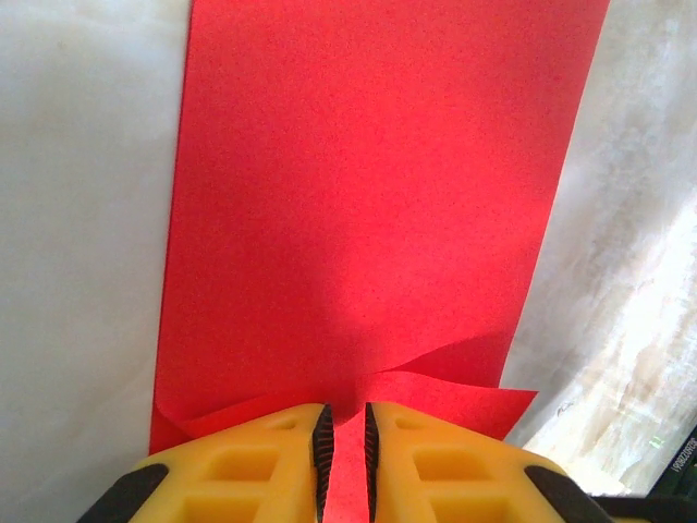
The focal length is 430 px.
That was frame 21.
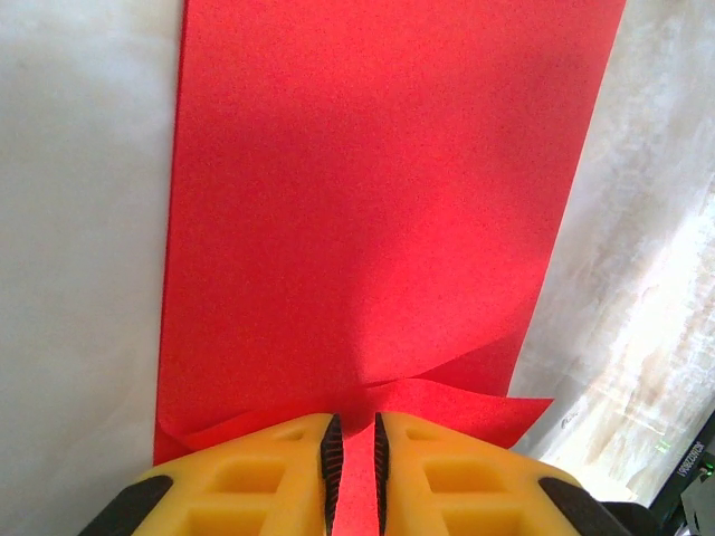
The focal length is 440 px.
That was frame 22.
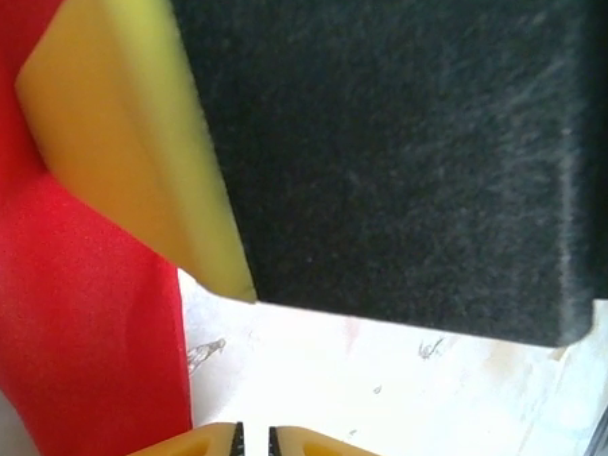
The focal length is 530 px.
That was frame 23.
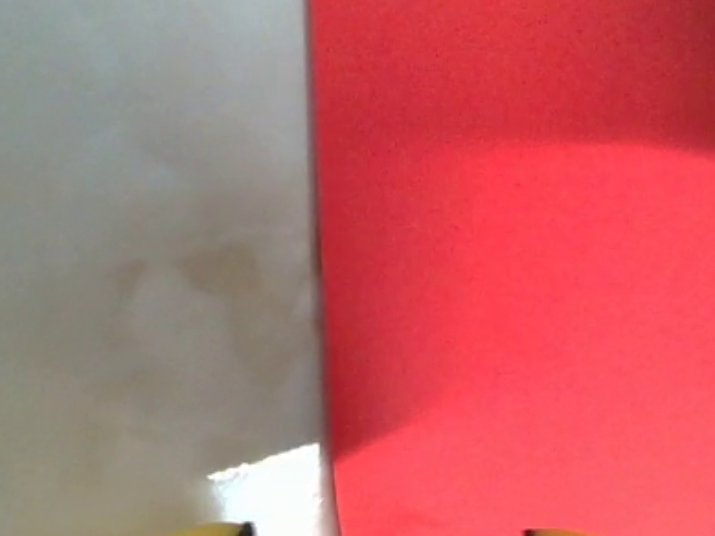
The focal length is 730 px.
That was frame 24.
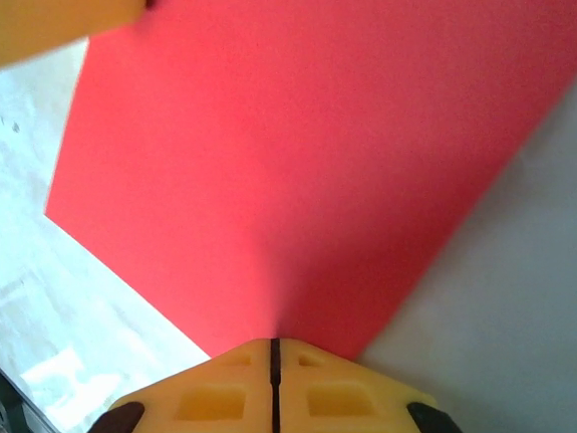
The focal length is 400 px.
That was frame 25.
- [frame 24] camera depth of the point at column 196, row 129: 9cm
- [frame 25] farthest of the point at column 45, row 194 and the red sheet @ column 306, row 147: The point at column 45, row 194
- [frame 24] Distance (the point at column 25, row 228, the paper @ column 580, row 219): 8cm
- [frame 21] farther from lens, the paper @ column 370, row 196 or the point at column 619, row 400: The point at column 619, row 400
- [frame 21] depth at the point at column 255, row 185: 7cm
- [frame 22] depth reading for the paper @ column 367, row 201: 8cm
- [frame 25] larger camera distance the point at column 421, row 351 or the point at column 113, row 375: The point at column 113, row 375
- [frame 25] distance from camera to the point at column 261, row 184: 8cm
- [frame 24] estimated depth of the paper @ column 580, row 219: 12cm
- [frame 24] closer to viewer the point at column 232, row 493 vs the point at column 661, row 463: The point at column 232, row 493
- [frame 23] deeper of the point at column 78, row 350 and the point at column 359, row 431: The point at column 359, row 431
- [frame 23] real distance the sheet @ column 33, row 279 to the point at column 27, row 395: 2cm
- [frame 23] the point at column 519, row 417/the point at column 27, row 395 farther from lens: The point at column 519, row 417
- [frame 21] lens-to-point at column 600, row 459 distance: 23cm
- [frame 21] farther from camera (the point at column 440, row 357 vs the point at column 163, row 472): The point at column 440, row 357
